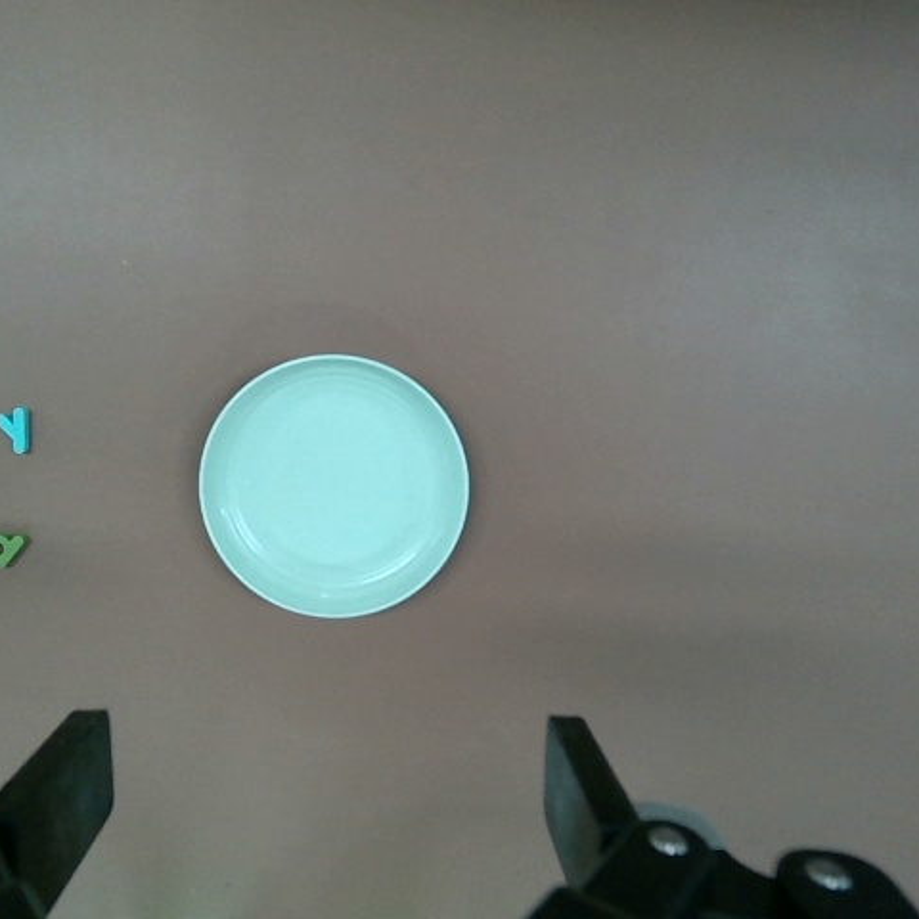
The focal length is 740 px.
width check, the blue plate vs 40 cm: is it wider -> No
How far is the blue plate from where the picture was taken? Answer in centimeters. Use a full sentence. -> In camera coordinates, the blue plate has a depth of 56.3 cm.
